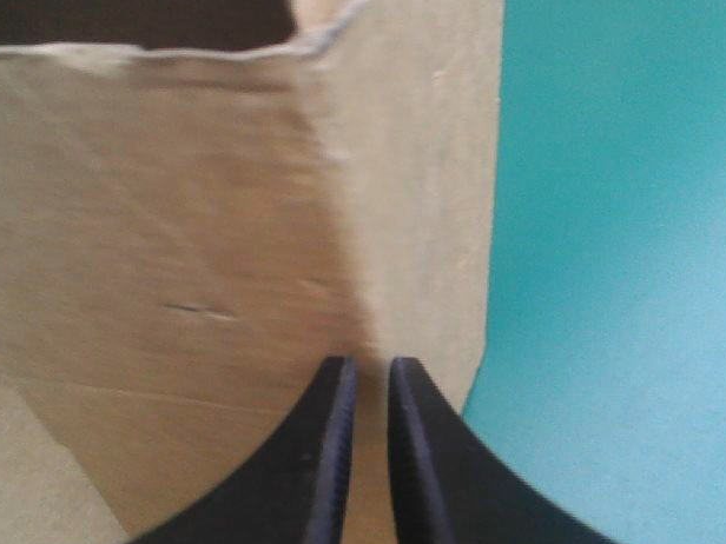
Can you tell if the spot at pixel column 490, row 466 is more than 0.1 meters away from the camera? No.
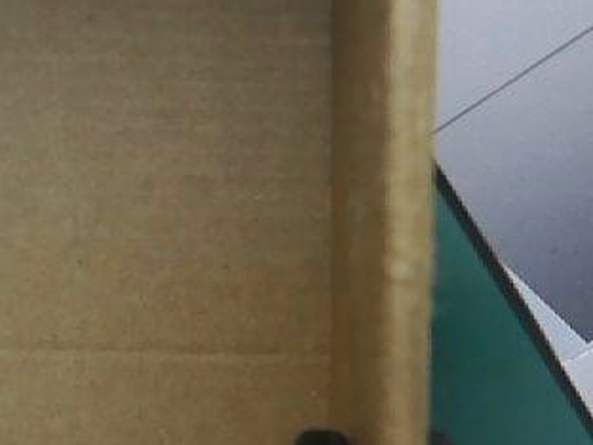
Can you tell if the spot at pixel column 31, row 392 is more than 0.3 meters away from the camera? No.
